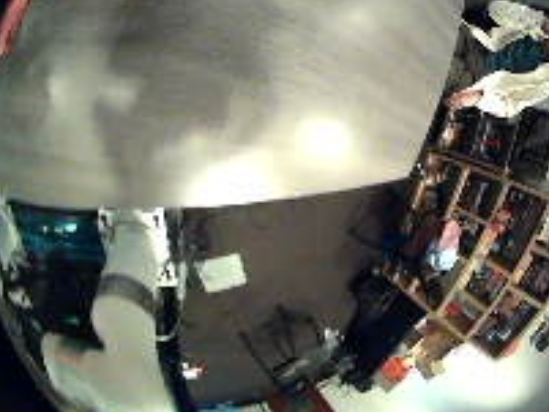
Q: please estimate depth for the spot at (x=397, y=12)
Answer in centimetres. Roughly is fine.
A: It's roughly 21 cm from the lens.
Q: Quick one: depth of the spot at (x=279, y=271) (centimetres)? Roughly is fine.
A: About 156 cm from the camera.
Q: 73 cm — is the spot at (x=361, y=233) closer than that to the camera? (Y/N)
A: N
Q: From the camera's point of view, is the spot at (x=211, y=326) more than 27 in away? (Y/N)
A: Y
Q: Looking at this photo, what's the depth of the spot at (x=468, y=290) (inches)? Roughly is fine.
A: It's about 51 in away.
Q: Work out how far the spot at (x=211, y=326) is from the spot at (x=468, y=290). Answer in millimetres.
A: Around 2250 mm.
